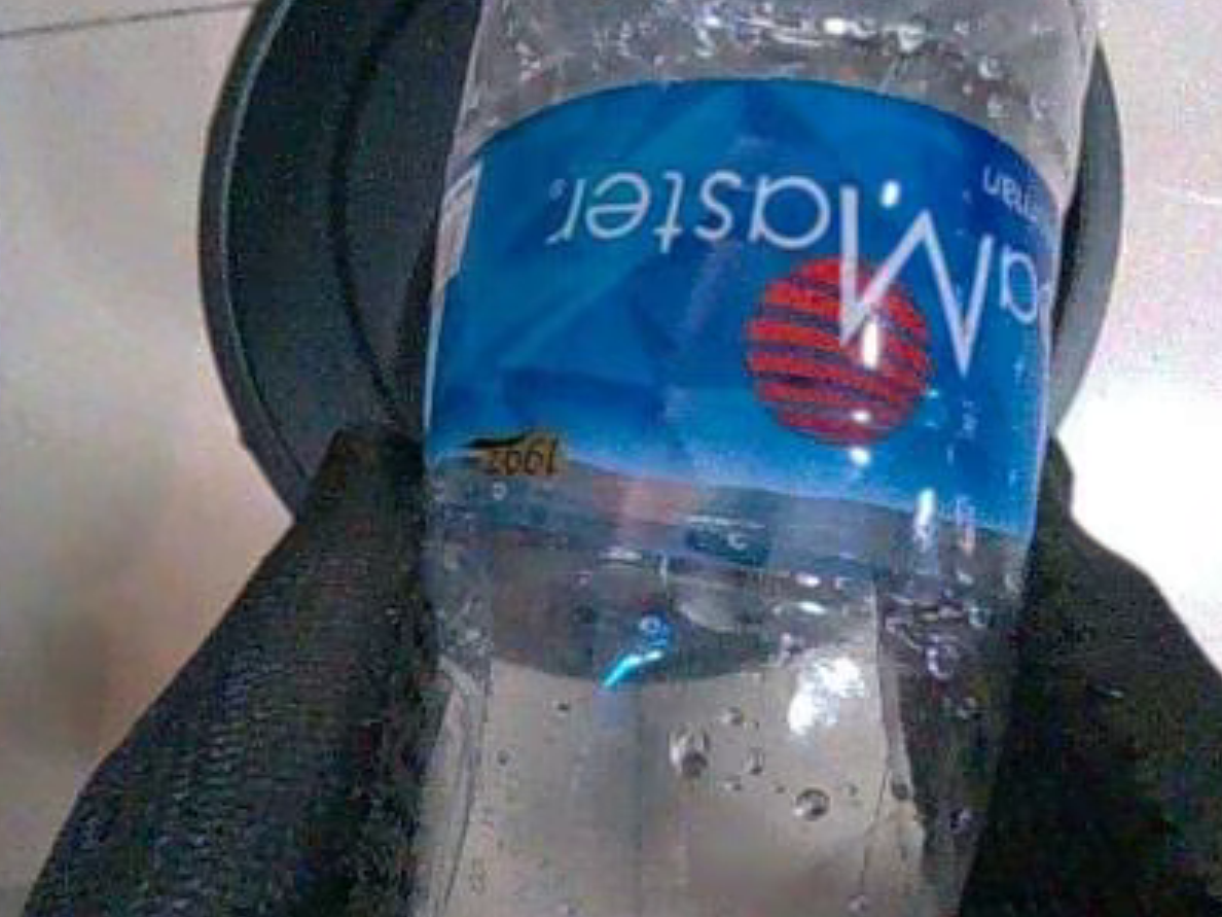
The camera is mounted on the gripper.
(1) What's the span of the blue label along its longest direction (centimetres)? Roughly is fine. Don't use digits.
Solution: Four centimetres
